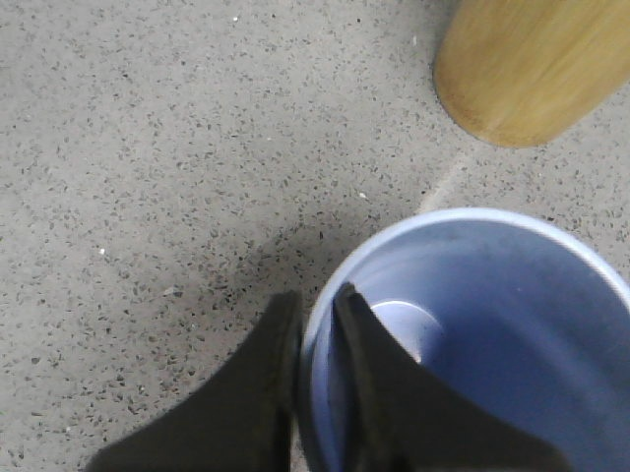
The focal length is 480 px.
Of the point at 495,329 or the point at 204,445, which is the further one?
the point at 495,329

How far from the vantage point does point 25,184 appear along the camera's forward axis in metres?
0.229

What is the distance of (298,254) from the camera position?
22.6 cm

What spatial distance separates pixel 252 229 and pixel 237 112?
6.2 cm

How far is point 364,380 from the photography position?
3.14 inches

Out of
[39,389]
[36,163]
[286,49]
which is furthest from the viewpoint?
[286,49]

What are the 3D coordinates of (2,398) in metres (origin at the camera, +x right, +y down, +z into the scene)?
(-0.130, 0.077, 0.202)

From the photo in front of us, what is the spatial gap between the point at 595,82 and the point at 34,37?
26.2cm

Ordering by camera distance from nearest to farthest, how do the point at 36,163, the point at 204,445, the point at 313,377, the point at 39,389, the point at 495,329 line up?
1. the point at 204,445
2. the point at 313,377
3. the point at 495,329
4. the point at 39,389
5. the point at 36,163

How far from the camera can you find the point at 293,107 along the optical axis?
24.8 centimetres

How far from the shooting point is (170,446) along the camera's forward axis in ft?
0.197

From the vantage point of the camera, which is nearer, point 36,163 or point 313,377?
point 313,377

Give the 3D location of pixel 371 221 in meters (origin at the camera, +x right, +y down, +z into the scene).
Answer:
(0.027, 0.004, 0.232)

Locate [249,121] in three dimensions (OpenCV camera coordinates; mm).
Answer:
(-34, -47, 245)

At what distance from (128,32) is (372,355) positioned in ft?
0.769

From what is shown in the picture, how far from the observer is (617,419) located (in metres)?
0.116

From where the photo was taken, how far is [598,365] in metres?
0.123

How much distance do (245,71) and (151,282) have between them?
4.61 inches

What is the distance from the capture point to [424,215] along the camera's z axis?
0.119 meters

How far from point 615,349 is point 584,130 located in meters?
0.168

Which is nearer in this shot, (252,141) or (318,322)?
(318,322)

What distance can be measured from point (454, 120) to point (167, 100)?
0.479 feet

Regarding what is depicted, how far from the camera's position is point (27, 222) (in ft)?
0.733
